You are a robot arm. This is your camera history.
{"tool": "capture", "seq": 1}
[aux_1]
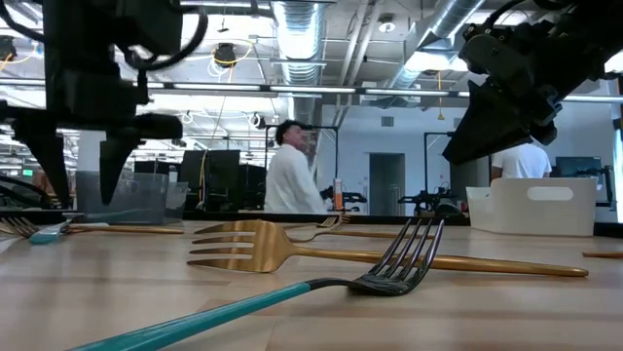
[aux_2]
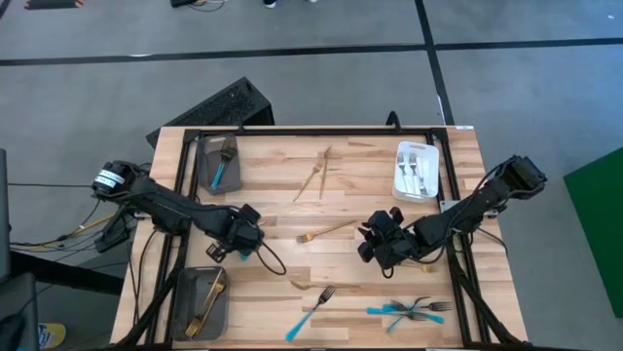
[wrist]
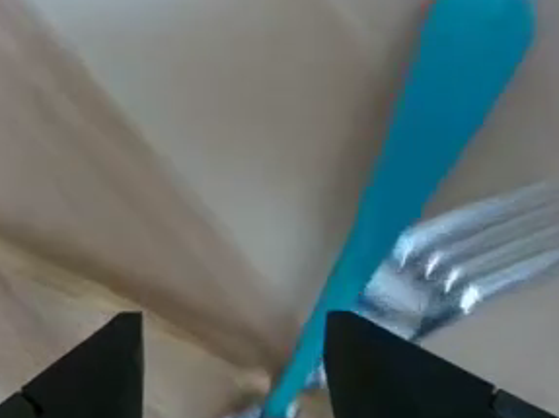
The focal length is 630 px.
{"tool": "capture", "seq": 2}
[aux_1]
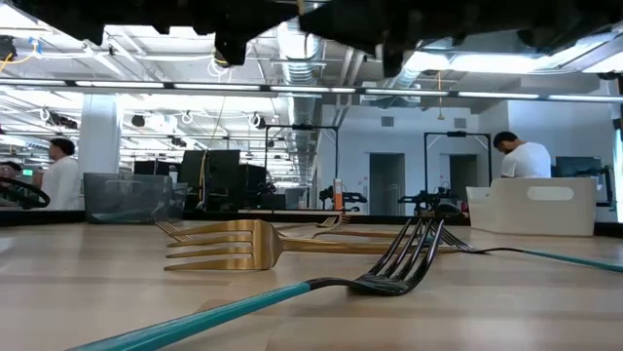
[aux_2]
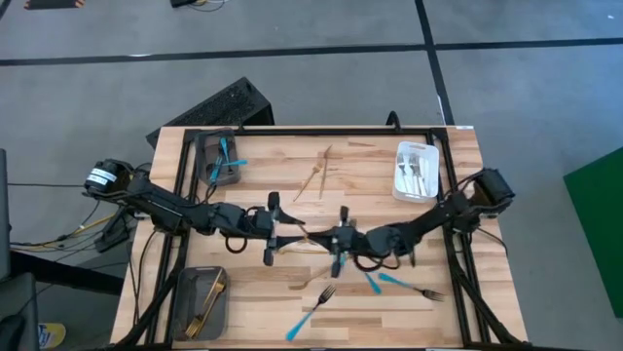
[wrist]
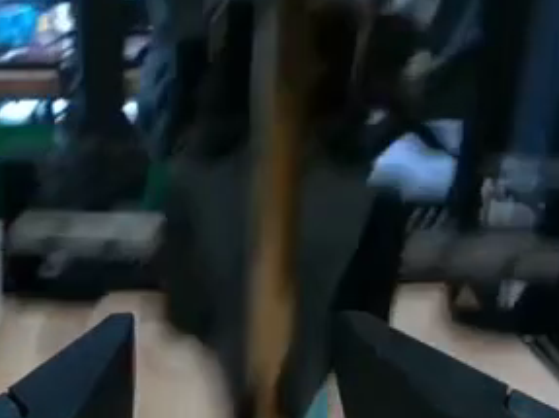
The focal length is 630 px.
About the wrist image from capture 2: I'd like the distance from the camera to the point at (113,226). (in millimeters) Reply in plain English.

Approximately 198 mm.

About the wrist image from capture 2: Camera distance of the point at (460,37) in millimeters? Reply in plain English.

596 mm, roughly.

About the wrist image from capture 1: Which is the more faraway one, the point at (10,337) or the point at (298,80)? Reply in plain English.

The point at (10,337) sits farther back.

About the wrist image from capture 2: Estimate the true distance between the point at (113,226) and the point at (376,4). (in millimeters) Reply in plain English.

The distance is about 104 mm.

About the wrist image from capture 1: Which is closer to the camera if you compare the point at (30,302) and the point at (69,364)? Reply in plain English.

Pretty sure it's the point at (69,364).

